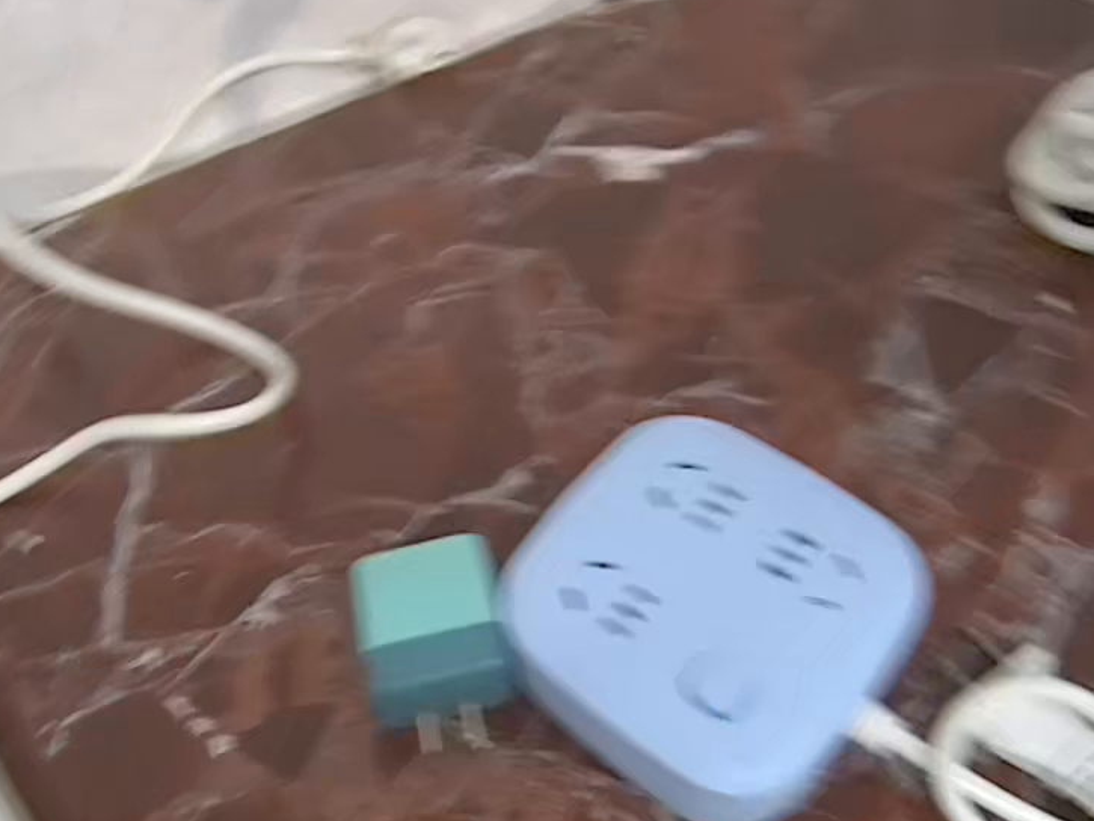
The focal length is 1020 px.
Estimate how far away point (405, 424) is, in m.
0.372
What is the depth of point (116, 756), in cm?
32.0
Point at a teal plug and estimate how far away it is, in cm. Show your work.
Position in the image: (433, 651)
Edges: (413, 544), (447, 716)
Size in pixels = sqrt((447 - 413)^2 + (716 - 544)^2) = 175 px
Actual size ≈ 5.0 cm
Distance = focal length * actual size / size in pixels = 1020 * 5.0 / 175 = 29.1 cm
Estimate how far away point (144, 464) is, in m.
0.378
